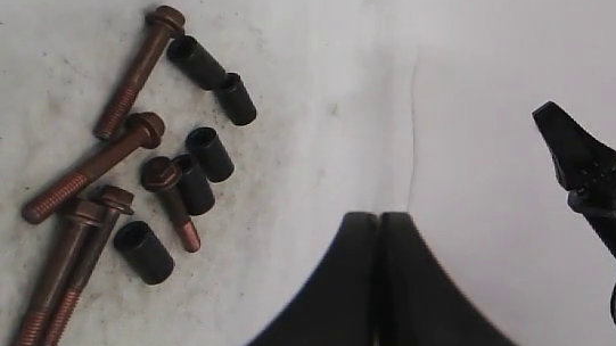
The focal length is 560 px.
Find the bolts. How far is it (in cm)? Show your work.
Location: (136, 75)
Edges: (113, 136), (171, 8)
Size in the image = √((171 - 113)² + (136 - 8)²) = 141 px
True size ≈ 7.0 cm
Distance from the camera = focal length · true size / size in the image = 560 · 7.0 / 141 = 27.8 cm
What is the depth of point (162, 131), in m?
0.284
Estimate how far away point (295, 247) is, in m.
0.484
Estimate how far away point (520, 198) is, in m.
0.760
